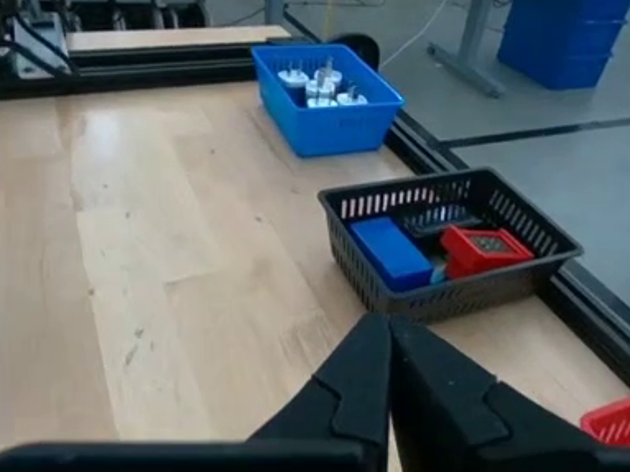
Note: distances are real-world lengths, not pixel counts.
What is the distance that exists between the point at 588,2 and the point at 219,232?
9.612 ft

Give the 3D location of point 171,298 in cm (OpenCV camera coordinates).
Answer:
(-9.5, 4.2, 36.1)

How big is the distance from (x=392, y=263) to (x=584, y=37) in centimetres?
302.3

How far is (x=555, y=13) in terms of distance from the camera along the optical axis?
2825 millimetres

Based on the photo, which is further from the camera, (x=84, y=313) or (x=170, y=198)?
(x=170, y=198)

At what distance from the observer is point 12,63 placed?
0.55 meters

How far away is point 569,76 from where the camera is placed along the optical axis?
2.98 m

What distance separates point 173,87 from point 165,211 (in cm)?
23.2

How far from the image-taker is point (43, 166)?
463 millimetres

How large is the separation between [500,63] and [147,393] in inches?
134.81

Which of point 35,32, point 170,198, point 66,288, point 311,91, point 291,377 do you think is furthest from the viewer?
point 35,32

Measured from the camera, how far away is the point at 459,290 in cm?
33.8

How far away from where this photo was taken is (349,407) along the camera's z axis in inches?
2.61

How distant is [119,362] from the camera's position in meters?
0.32

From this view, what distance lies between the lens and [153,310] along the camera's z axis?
13.85 inches

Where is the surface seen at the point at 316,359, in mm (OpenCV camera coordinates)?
(1, 77, 333)

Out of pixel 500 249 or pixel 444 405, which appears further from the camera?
pixel 500 249

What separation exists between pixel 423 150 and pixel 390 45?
9.914ft

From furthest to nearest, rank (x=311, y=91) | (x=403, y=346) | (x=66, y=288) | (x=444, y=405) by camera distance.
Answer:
(x=311, y=91) > (x=66, y=288) > (x=403, y=346) > (x=444, y=405)

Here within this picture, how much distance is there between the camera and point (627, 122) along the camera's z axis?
277.0 cm

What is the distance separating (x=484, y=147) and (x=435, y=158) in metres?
2.05

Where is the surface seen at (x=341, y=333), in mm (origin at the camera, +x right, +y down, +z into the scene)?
(18, 64, 352)

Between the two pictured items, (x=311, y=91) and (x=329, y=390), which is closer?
(x=329, y=390)
